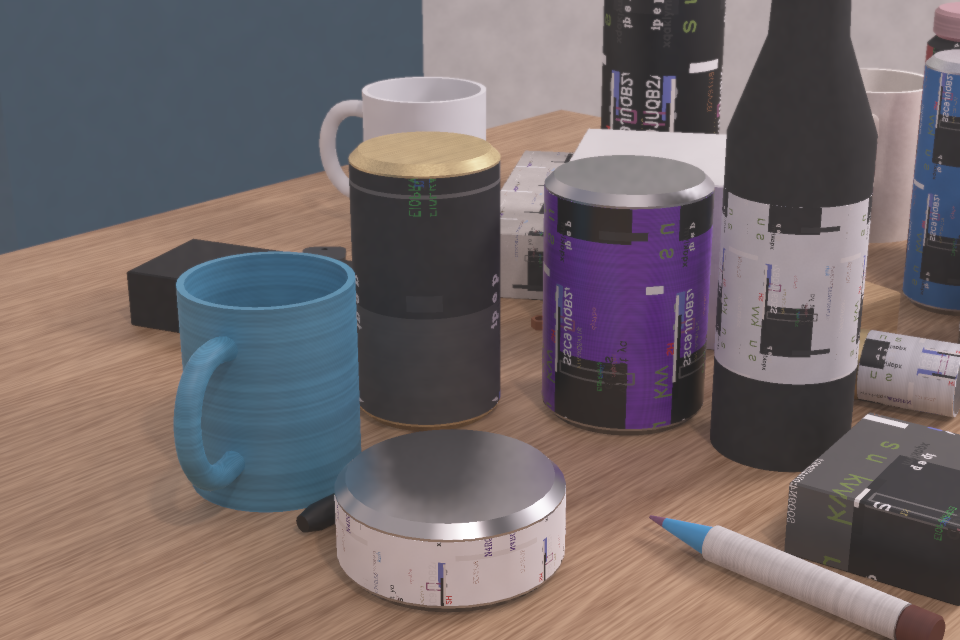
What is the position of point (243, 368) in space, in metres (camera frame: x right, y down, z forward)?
(-0.091, 0.019, 0.578)

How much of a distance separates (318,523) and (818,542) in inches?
7.41

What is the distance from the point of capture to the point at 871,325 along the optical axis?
2.414ft

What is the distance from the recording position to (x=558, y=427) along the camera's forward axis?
2.211 feet

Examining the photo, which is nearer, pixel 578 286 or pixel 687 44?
pixel 578 286

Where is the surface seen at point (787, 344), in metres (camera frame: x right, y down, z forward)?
(0.125, 0.010, 0.611)

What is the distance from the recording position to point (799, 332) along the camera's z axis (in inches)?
23.98

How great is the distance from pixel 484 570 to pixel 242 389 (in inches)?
4.95

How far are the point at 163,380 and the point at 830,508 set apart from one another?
0.333 m

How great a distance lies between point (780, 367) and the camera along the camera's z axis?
2.020ft

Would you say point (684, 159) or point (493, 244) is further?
point (684, 159)

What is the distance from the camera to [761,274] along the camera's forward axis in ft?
1.988

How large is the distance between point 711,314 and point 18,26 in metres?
1.629

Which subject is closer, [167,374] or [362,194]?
[362,194]

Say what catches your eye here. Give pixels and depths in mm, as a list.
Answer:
- marker (809,582): 527 mm

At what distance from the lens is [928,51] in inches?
32.88

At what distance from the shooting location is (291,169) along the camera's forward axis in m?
2.569

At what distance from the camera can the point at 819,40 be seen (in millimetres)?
581
